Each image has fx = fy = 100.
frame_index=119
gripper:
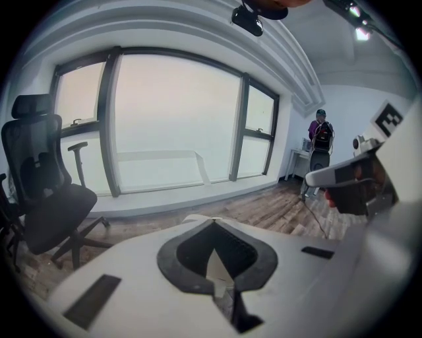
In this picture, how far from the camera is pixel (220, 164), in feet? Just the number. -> 5.0
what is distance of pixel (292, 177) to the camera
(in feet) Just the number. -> 7.5
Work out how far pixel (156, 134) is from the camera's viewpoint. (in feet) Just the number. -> 3.2
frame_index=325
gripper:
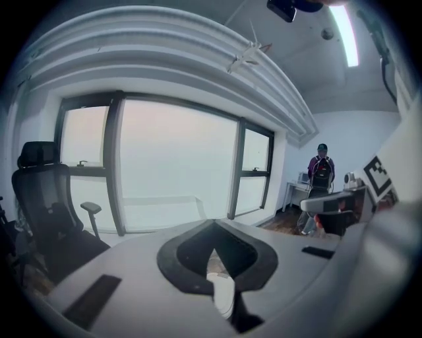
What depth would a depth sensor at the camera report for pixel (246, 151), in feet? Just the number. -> 5.3
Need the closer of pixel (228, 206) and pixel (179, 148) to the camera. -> pixel (179, 148)
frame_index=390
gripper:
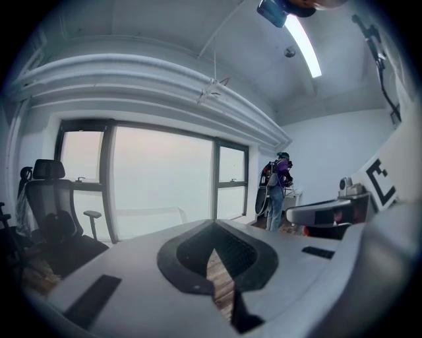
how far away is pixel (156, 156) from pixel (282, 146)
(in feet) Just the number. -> 10.1
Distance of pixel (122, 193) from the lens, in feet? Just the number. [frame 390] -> 3.5
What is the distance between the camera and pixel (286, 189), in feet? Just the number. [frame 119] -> 5.3
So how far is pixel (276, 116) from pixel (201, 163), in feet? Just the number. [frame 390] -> 9.2
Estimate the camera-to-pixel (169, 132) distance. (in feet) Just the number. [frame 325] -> 3.6
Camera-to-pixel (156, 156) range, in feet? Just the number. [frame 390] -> 4.4
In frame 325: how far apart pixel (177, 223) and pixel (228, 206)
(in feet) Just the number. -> 2.9
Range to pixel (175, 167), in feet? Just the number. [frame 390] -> 4.9
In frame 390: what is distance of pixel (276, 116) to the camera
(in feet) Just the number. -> 8.4
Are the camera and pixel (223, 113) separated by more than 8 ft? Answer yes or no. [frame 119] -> no
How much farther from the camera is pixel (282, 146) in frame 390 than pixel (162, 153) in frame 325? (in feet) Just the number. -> 4.6
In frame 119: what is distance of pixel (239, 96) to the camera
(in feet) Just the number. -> 4.1
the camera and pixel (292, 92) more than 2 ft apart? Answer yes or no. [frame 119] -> yes
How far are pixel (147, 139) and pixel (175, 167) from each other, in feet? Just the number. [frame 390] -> 2.0
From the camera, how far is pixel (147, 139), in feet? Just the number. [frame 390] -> 4.1
